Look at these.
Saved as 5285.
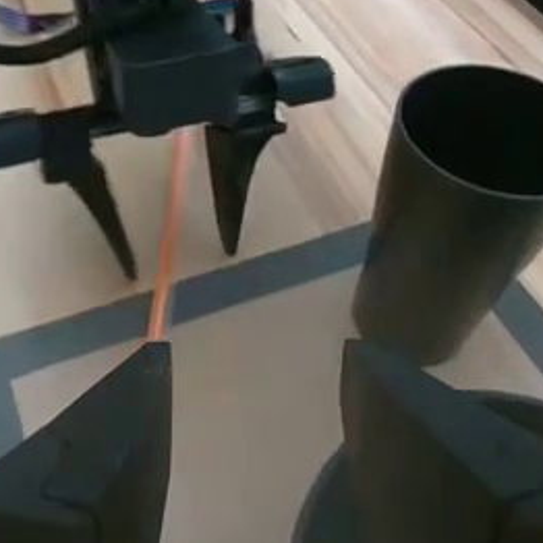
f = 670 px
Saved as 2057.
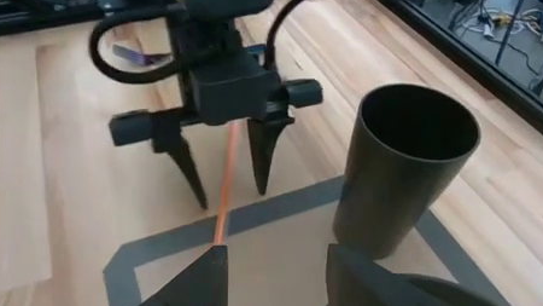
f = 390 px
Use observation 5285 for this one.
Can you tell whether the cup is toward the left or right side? Right
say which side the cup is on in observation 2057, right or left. Right
